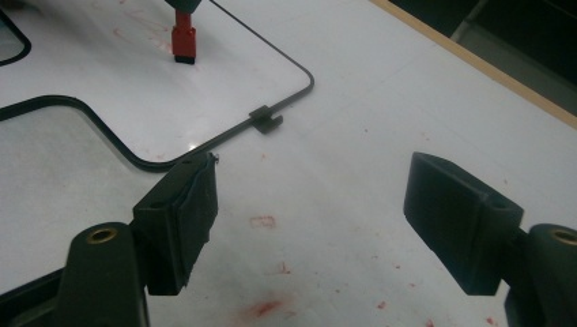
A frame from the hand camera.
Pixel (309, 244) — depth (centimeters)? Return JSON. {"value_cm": 16.3}
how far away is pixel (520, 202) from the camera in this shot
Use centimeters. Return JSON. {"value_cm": 23.1}
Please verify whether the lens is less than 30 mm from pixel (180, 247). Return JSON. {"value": false}
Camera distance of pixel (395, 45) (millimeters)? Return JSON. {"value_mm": 342}
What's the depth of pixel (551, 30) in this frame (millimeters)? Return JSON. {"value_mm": 1267}
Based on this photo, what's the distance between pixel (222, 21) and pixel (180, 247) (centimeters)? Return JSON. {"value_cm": 25.4}
